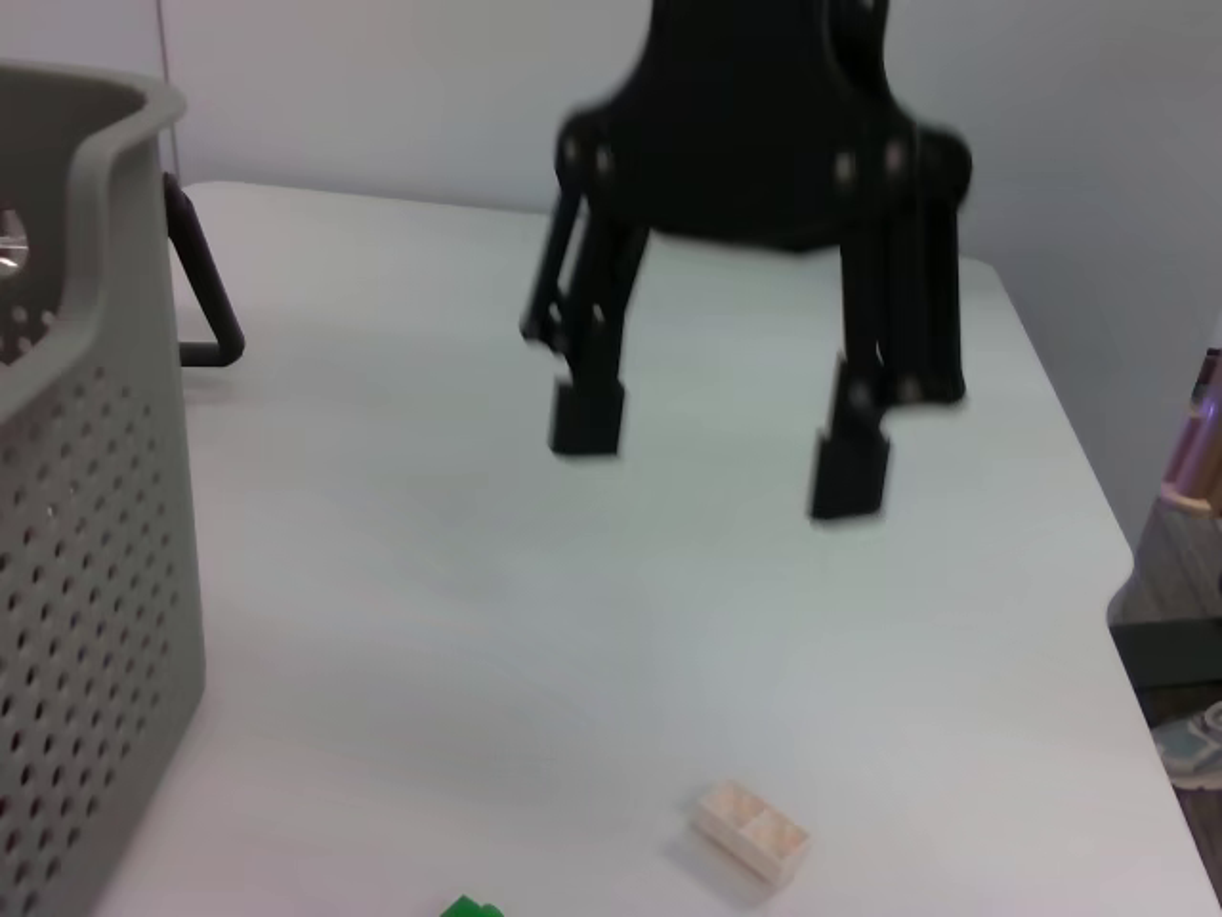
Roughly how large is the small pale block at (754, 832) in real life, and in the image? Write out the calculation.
Real size ≈ 3.2 cm
Edges: (705, 797), (798, 865)
Size in the image = sqrt((798 - 705)^2 + (865 - 797)^2) = 115 px
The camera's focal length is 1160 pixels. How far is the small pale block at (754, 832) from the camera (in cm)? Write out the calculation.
Distance = focal length * real size / size in the image = 1160 * 3.2 / 115 = 32.3 cm
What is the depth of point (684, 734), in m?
0.381
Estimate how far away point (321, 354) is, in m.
0.610
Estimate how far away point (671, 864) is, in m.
0.335
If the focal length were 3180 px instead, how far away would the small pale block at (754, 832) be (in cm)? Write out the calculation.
Distance = focal length * real size / size in the image = 3180 * 3.2 / 115 = 88.5 cm
